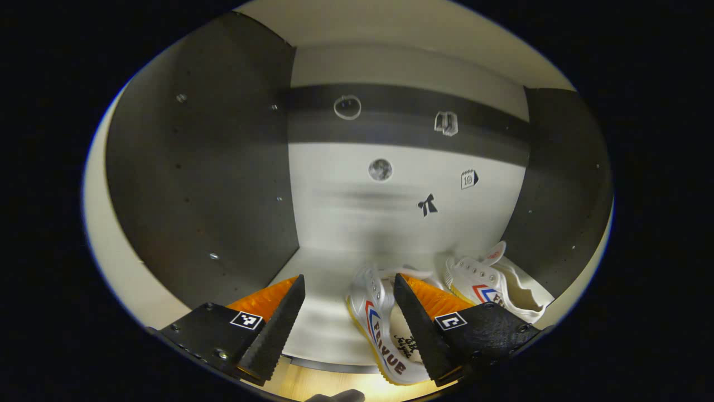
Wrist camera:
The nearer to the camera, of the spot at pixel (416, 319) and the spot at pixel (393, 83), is the spot at pixel (416, 319).
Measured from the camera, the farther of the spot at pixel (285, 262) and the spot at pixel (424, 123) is the spot at pixel (285, 262).
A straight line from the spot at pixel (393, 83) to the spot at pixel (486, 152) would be 21.9 cm long.
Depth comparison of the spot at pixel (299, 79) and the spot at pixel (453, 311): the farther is the spot at pixel (299, 79).
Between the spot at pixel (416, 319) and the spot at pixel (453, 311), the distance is 2.4 cm.
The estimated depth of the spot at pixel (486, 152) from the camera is 25.8 cm.
